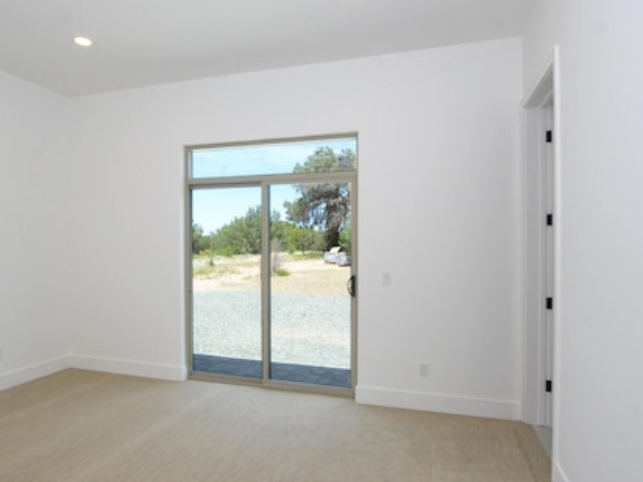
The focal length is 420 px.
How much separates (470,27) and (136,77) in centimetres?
314

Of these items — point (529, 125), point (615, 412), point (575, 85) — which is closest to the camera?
point (615, 412)

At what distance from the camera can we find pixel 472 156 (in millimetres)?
3660

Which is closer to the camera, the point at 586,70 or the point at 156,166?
the point at 586,70

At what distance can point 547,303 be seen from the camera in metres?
3.34

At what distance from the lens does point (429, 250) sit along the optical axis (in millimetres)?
3719

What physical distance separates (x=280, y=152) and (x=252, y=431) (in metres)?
2.59

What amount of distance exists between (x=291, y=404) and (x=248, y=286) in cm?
126

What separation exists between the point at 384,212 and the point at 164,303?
2478 millimetres

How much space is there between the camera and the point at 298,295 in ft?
13.7

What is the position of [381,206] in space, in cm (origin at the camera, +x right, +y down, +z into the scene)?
(52, -31, 383)

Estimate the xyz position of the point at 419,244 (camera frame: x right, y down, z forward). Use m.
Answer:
(0.83, 0.03, 3.74)

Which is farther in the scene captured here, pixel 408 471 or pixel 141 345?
pixel 141 345

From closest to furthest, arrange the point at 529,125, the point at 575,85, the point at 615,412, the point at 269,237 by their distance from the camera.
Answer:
the point at 615,412 → the point at 575,85 → the point at 529,125 → the point at 269,237

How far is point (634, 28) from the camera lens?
5.56 feet

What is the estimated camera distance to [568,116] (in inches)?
93.5

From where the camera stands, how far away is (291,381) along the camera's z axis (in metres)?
4.15

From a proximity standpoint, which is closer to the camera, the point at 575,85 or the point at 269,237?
the point at 575,85

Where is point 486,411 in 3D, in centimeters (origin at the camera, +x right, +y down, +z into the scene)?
(133, 141, 359)

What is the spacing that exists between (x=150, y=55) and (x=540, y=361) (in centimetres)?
416

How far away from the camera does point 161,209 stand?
4346mm

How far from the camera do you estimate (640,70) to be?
1648 millimetres

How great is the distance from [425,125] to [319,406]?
8.68ft
